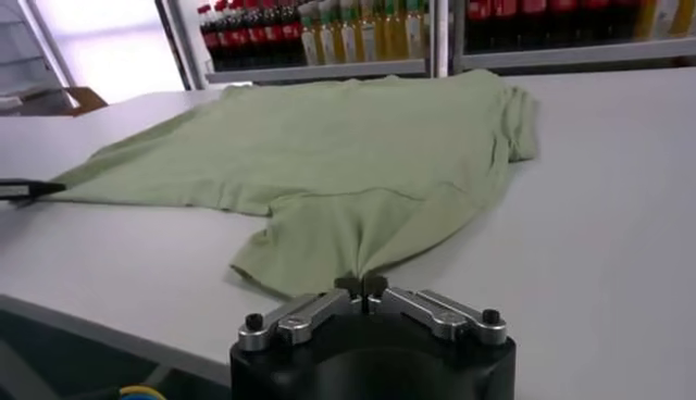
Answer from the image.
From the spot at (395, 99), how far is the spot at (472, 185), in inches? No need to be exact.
approx 11 inches
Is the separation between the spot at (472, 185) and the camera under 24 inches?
Yes
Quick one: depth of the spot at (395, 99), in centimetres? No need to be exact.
Around 54 centimetres.
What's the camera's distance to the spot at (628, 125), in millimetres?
It's roughly 374 millimetres from the lens.
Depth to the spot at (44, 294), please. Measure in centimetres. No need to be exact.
Somewhere near 26 centimetres.
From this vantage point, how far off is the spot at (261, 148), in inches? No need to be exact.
Around 18 inches.
